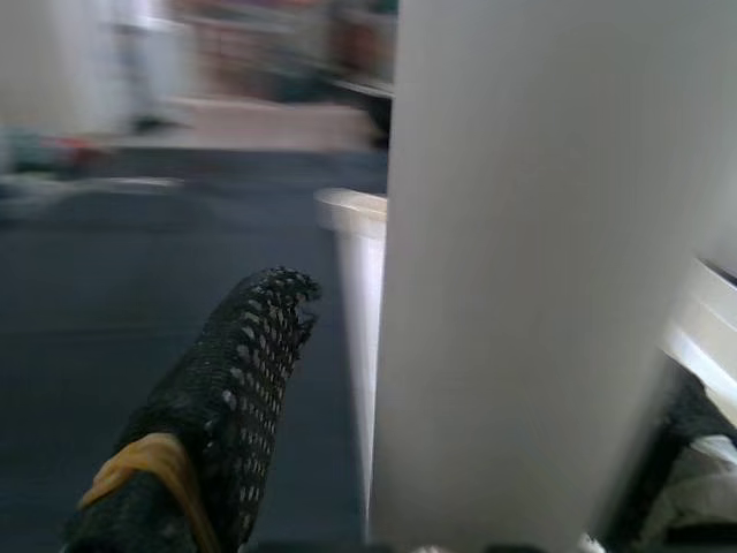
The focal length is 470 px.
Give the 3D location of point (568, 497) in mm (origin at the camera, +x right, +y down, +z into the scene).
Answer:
(27, 30, 62)

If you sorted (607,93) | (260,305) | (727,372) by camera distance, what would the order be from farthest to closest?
1. (727,372)
2. (260,305)
3. (607,93)

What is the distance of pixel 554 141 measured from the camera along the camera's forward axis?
51 millimetres

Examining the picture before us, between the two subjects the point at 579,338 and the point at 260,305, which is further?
the point at 260,305

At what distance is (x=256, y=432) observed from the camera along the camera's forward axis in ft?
0.21

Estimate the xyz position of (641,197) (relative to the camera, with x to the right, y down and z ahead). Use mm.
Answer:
(31, -8, 53)

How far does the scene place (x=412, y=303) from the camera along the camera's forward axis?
0.06 meters

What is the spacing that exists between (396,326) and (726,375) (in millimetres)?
433

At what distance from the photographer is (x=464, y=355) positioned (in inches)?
2.33

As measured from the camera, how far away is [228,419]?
0.06m

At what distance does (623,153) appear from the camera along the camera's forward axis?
51 mm

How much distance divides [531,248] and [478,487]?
0.03m

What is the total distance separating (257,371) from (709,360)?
1.483 feet

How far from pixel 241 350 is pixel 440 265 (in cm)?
3.2

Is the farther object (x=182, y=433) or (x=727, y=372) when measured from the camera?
(x=727, y=372)

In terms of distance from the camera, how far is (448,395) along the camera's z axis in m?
0.06

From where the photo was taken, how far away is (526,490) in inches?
2.47

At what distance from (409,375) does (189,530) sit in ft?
0.11

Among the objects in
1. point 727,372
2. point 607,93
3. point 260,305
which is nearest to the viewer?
point 607,93

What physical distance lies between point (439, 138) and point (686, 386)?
48 mm

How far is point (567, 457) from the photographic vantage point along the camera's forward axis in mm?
60

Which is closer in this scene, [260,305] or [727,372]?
[260,305]

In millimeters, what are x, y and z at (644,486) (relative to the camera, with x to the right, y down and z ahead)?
(38, 30, 64)
